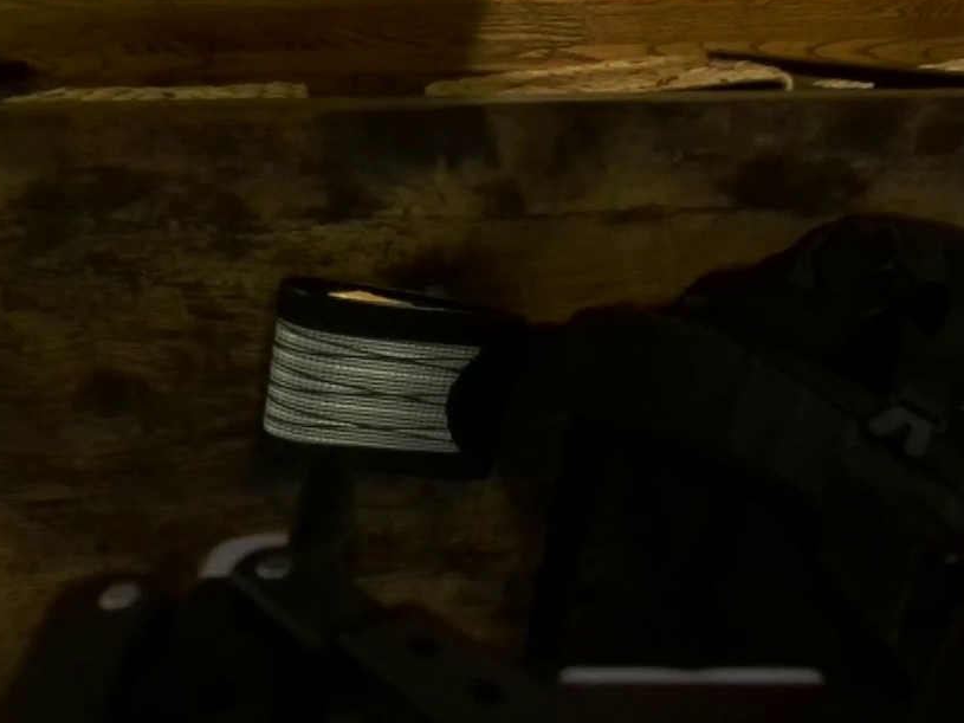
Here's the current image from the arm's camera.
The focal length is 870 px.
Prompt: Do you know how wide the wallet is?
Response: About 0.08 m

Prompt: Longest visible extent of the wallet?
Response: About 0.12 m

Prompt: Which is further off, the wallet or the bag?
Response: The wallet

